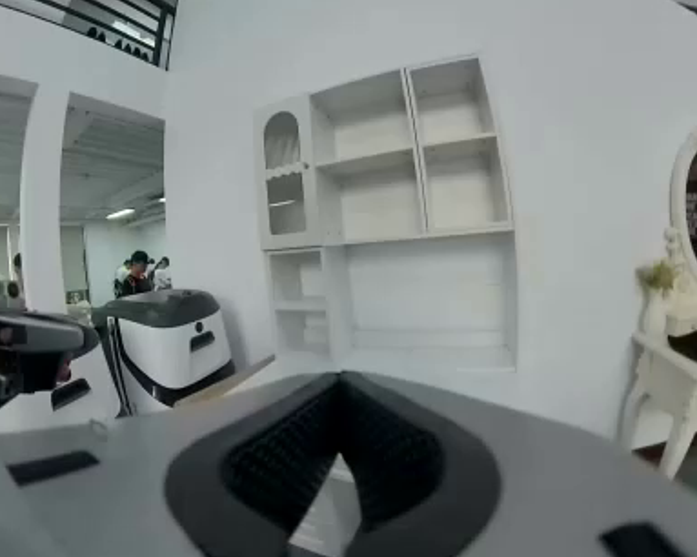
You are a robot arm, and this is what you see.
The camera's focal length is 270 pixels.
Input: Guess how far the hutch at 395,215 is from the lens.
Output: 116.3 cm
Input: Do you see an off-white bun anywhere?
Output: no
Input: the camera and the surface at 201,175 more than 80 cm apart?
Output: yes
